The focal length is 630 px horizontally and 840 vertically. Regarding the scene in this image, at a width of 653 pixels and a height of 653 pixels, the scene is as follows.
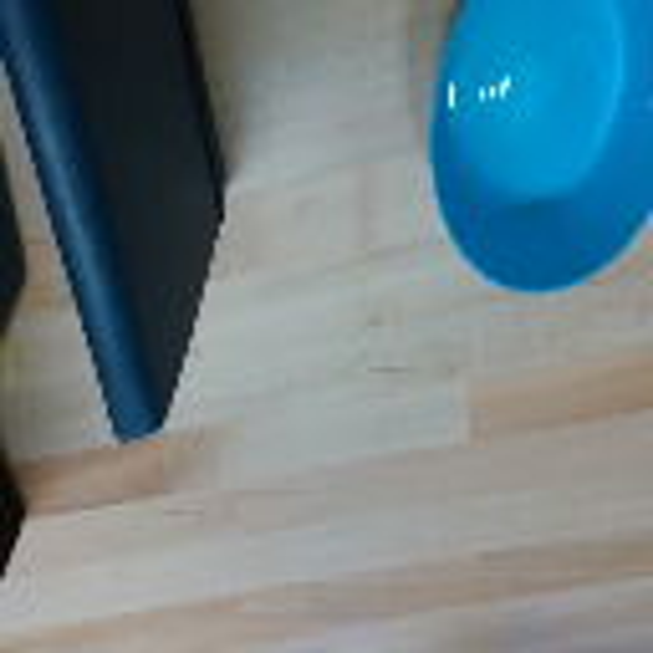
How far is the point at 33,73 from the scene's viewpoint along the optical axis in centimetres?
14.1

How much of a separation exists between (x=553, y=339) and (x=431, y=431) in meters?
0.080

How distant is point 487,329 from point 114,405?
233 millimetres

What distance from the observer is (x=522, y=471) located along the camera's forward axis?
389mm

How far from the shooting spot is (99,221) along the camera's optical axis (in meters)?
0.158

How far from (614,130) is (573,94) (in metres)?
0.025

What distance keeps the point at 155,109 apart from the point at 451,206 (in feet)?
0.461

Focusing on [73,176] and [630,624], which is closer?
[73,176]

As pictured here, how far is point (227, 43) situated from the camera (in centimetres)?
29.8

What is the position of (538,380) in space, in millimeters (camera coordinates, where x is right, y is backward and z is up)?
(122, -365, -24)

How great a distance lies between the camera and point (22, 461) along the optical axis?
383mm

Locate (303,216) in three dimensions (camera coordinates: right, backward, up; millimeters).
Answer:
(-13, -330, 42)

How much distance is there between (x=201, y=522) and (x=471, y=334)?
19.1cm

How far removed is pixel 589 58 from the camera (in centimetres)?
30.2

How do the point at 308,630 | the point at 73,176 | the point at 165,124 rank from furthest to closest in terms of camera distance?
1. the point at 308,630
2. the point at 165,124
3. the point at 73,176

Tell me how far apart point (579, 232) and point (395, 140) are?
0.312 feet

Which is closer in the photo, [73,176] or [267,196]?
[73,176]

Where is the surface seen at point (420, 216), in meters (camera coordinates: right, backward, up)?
(0.049, -0.329, 0.042)

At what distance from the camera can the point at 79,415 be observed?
0.372 metres

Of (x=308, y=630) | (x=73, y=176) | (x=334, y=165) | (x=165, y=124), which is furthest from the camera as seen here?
(x=308, y=630)

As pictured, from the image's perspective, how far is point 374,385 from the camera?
1.203ft

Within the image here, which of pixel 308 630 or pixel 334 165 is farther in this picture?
pixel 308 630

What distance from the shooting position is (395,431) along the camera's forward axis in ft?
1.241
